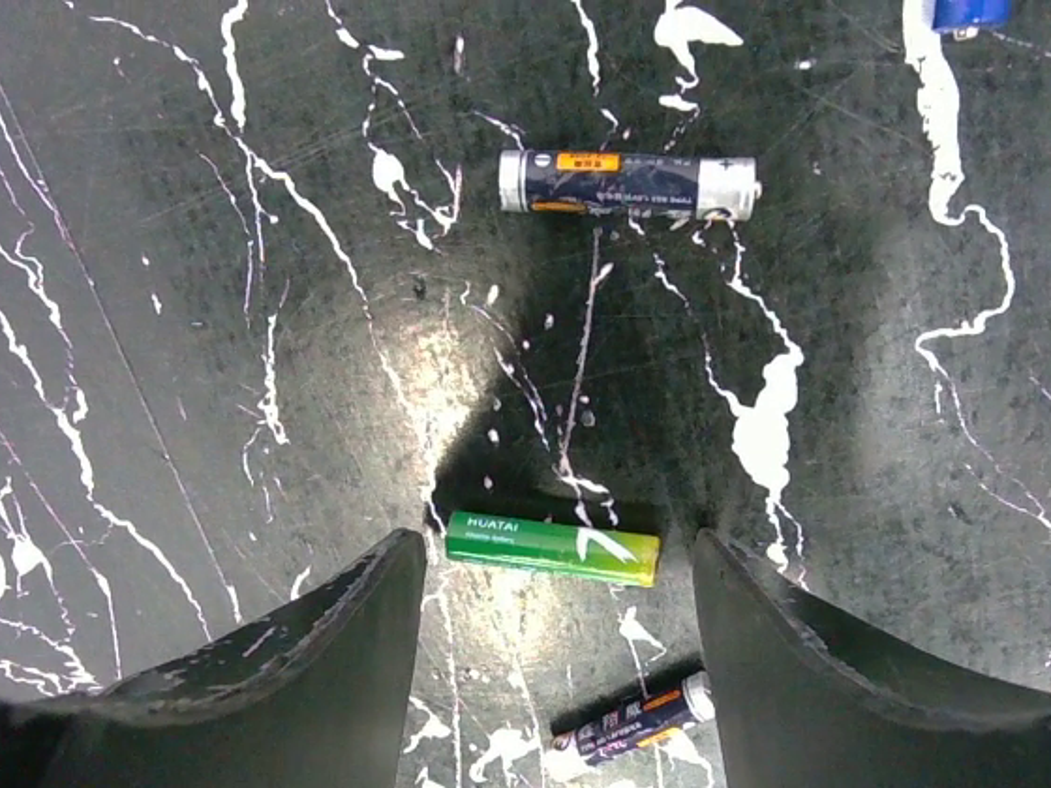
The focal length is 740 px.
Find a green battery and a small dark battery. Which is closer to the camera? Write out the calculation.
Green battery: at (622, 558), depth: about 14.5 cm
Small dark battery: at (537, 179), depth: about 12.1 cm
Comparison: 12.1 < 14.5
Closer: small dark battery
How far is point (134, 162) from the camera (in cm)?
13.7
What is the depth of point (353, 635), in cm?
10.0
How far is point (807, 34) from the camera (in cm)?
11.6
